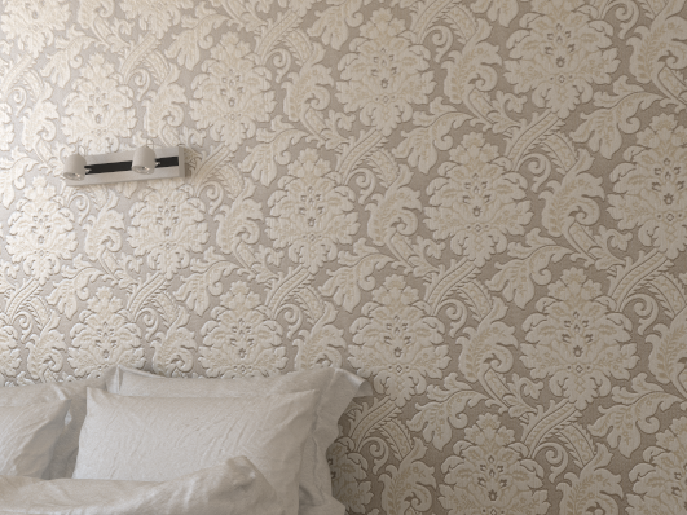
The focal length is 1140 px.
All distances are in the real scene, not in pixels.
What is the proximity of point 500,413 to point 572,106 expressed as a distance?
0.63 meters

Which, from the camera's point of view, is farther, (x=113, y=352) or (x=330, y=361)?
(x=113, y=352)

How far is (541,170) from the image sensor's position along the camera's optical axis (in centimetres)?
235

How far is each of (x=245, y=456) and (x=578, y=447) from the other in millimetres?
657

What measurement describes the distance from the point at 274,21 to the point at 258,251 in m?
0.53

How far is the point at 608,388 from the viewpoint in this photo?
2.30 metres

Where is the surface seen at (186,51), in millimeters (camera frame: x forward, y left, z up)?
(2660, 369, 488)

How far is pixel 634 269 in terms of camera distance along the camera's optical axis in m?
2.28

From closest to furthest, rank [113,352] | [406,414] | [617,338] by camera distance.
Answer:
[617,338] → [406,414] → [113,352]

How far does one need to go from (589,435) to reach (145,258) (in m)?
1.08

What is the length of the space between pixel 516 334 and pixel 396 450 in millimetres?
360

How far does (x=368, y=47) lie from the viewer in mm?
2489

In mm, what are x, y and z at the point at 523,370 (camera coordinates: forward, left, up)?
(2364, -358, -226)

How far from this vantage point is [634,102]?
2.28 metres

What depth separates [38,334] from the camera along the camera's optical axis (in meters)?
2.82

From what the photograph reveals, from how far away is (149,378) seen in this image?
2575 mm

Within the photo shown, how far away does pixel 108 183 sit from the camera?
107 inches

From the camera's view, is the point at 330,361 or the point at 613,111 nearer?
the point at 613,111

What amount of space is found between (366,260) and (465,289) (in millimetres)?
223

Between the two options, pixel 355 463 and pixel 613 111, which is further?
pixel 355 463

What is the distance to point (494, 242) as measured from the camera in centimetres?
239

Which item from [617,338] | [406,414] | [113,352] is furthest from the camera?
[113,352]

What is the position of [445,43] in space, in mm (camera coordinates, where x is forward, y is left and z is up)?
(2426, -214, 452)
